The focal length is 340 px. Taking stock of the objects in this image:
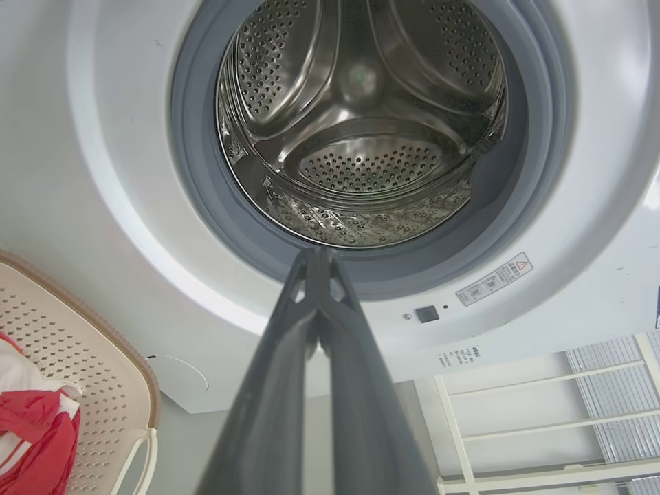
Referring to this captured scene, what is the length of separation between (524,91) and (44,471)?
56.7 cm

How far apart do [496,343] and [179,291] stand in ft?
1.235

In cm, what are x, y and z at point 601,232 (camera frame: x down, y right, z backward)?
(-1.4, 24.8, -30.8)

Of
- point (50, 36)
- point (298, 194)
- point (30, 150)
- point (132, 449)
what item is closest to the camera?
point (50, 36)

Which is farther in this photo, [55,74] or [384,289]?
[384,289]

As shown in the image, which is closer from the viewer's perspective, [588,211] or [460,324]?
[588,211]

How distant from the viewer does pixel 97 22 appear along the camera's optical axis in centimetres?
25.8

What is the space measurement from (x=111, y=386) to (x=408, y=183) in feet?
2.063

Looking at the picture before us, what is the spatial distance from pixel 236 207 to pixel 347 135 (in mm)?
369

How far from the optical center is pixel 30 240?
38.2cm

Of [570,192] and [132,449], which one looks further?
[132,449]

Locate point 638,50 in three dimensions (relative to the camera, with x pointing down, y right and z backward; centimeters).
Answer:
(-14.1, 22.0, -23.1)

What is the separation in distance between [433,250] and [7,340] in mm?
512

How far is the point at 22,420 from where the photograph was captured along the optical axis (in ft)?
1.088

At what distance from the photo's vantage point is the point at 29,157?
1.040 feet

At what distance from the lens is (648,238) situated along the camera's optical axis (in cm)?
30.0

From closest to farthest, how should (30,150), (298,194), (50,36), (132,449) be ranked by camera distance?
(50,36) < (30,150) < (132,449) < (298,194)

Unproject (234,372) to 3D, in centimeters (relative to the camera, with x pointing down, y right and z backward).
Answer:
(17.9, -13.7, -48.9)

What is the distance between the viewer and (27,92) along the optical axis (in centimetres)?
27.8

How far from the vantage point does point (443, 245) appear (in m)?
0.382

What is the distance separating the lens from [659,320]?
0.354 metres

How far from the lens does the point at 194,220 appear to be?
0.366m

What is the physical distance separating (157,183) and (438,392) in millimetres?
2198
